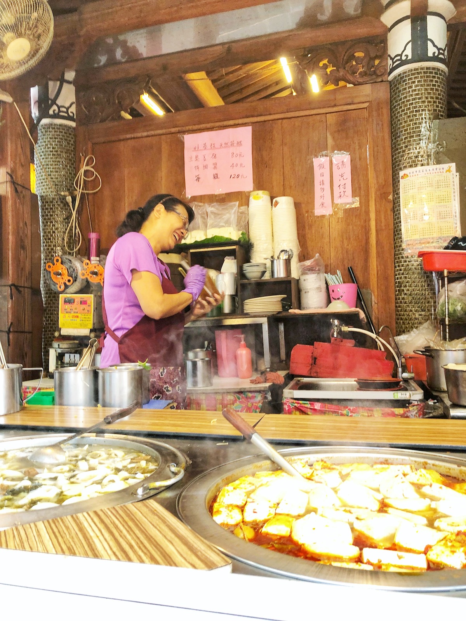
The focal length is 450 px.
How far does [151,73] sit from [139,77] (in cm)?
9

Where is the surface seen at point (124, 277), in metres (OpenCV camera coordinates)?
(-0.63, -0.19, 2.60)

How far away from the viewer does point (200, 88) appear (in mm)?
3465

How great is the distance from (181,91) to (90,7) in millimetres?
835

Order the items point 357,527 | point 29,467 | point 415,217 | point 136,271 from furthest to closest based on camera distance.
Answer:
point 415,217
point 136,271
point 29,467
point 357,527

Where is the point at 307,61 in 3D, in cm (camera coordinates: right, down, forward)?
(52, -173, 313)

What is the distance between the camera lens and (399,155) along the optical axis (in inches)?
119

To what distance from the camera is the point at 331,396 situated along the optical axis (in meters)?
2.27

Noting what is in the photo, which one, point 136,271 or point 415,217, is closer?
point 136,271

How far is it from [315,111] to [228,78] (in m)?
0.70

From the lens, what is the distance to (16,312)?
3.32 m

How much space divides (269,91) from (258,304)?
1.63 m

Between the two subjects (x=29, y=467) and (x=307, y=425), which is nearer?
(x=29, y=467)

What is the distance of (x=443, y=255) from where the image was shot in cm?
256

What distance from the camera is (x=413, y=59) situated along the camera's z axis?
290 cm

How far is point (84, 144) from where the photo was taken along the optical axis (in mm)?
3654

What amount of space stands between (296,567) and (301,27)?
3.38 meters

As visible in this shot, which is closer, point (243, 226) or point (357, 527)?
point (357, 527)

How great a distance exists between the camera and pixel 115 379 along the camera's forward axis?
5.10 ft

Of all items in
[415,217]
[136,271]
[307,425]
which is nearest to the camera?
[307,425]

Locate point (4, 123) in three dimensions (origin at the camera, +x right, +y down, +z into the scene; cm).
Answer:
(-159, -130, 312)

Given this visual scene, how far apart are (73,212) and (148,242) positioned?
3.80 ft

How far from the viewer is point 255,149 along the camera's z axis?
11.3ft
